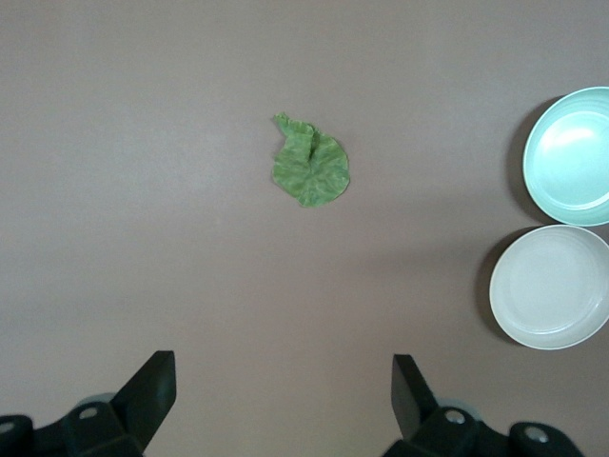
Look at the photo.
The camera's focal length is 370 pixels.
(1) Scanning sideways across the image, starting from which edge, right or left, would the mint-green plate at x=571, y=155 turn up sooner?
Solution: right
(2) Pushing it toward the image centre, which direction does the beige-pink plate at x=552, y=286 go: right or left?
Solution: left
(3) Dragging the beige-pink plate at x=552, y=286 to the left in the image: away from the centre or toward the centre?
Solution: toward the centre
